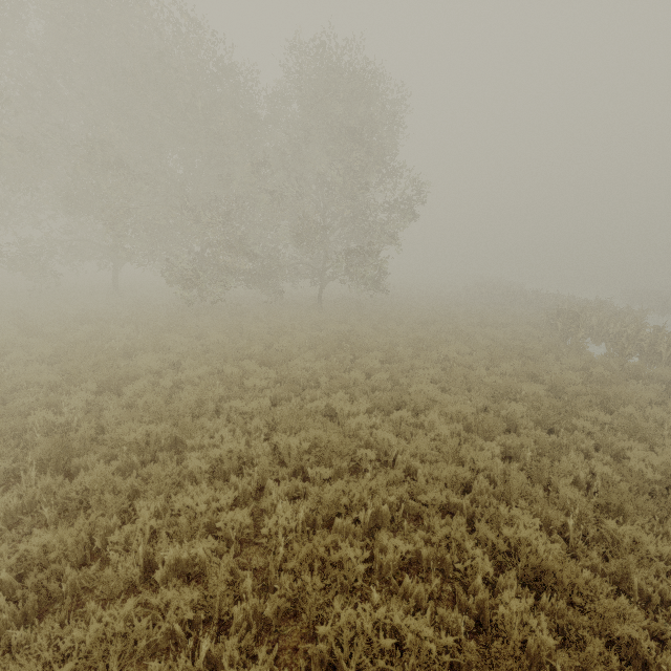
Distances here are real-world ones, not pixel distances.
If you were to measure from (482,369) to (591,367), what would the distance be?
13.3 ft

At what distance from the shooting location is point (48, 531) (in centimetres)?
435

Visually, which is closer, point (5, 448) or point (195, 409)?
point (5, 448)

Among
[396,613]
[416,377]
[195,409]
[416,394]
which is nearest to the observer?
[396,613]

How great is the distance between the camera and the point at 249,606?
3422mm

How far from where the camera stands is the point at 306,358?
38.4ft

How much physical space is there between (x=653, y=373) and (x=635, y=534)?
11.0 meters

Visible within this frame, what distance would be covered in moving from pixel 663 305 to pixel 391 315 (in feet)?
93.6

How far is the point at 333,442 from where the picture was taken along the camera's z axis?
6.07m

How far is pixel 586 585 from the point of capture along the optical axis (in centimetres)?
398

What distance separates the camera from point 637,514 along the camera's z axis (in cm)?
522

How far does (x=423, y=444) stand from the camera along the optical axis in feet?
21.3

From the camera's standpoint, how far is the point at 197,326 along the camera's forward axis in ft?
51.8

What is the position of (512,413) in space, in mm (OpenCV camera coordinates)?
(4295, 1899, 8156)

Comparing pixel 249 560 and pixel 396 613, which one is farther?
pixel 249 560

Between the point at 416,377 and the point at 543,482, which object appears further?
the point at 416,377

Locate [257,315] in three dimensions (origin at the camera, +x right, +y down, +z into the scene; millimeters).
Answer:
(-4260, -1115, 18297)

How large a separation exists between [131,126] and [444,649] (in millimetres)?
21000

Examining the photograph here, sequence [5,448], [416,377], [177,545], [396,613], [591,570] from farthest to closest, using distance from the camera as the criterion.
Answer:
1. [416,377]
2. [5,448]
3. [591,570]
4. [177,545]
5. [396,613]

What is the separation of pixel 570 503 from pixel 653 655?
7.47ft

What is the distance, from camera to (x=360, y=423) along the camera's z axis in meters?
7.14

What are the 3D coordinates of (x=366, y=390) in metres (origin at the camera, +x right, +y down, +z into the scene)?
(0.87, 1.55, 9.42)
